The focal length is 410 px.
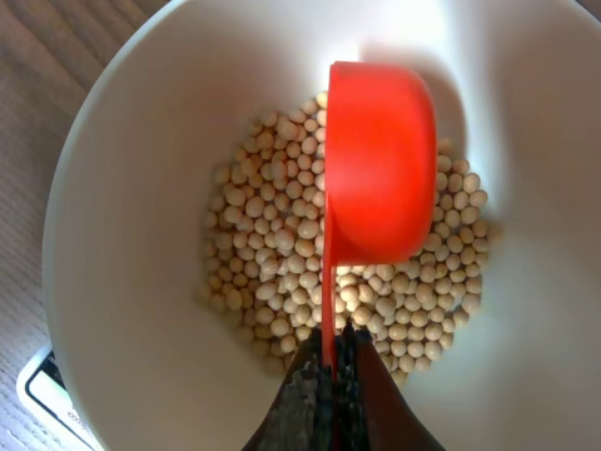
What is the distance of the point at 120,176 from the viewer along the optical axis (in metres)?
0.114

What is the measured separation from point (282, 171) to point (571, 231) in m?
0.104

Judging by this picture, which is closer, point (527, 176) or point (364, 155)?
point (364, 155)

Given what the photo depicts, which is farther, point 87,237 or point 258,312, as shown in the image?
point 258,312

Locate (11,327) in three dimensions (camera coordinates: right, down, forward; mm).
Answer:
(-140, 50, 205)

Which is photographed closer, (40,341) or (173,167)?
(173,167)

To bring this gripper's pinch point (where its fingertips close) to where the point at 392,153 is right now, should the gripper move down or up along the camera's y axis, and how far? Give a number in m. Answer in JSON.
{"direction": "up", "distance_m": 0.053}

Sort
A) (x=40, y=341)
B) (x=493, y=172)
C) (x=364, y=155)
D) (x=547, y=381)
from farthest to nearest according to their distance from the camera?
1. (x=40, y=341)
2. (x=493, y=172)
3. (x=547, y=381)
4. (x=364, y=155)

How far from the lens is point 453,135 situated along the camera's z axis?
155 mm

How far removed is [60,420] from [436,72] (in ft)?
0.718

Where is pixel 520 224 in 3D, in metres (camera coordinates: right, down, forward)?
(0.083, 0.000, 0.149)

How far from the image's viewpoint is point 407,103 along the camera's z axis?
11.0 cm

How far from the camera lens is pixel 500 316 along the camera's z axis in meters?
0.152

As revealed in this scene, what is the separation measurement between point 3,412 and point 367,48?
23.6cm

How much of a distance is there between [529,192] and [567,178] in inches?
0.67

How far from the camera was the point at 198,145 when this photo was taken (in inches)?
5.46

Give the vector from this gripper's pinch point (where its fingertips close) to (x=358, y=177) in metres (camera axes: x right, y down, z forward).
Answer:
(0.010, -0.047, 0.010)

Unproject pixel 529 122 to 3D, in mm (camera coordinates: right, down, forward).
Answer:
(75, -34, 129)

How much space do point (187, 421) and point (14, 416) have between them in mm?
139

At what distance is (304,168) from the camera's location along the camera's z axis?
159mm

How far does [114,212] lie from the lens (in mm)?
115

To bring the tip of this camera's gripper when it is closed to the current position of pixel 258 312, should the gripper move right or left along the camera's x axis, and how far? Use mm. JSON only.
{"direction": "left", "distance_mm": 21}

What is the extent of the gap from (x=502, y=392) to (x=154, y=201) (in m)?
0.133

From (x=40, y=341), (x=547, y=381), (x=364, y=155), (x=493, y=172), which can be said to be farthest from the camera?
(x=40, y=341)

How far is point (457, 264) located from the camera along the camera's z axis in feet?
0.517

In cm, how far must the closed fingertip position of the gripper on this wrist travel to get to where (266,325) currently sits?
6.7

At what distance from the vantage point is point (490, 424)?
13.2cm
